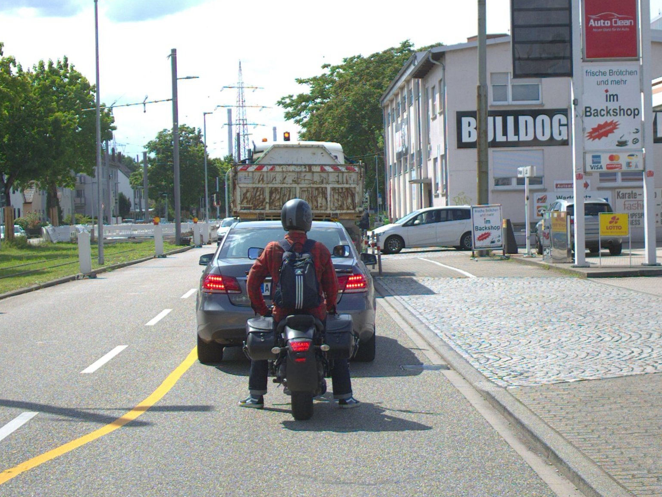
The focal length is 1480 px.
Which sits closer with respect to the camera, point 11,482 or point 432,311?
point 11,482

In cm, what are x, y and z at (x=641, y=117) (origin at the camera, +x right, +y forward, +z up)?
(674, 3201, 282)

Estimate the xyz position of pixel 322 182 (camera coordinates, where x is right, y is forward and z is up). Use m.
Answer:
(-0.15, 28.02, 1.24)

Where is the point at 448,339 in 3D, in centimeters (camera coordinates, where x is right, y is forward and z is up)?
(143, 1794, -110)

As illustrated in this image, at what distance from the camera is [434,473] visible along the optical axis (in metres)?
8.87

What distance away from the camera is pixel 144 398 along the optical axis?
12666 mm

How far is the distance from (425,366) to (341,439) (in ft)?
16.3

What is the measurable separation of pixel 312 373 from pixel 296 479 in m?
2.04

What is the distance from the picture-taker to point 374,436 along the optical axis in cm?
1044

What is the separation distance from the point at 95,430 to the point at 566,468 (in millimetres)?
3639

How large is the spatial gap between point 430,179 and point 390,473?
54812mm

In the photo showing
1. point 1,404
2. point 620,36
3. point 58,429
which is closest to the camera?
point 58,429

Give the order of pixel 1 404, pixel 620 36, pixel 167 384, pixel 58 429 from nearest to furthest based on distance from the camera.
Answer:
pixel 58 429 < pixel 1 404 < pixel 167 384 < pixel 620 36

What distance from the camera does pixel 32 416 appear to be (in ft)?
37.4

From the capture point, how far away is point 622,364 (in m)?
14.3

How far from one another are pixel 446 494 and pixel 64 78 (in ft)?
241

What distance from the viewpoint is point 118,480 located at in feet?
28.6

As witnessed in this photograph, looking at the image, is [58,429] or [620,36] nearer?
[58,429]

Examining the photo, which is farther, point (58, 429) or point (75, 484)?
point (58, 429)

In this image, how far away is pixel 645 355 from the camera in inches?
586

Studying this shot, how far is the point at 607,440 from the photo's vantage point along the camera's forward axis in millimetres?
9723

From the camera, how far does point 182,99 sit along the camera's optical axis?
76.5m

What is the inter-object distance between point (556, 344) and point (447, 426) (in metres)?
5.98
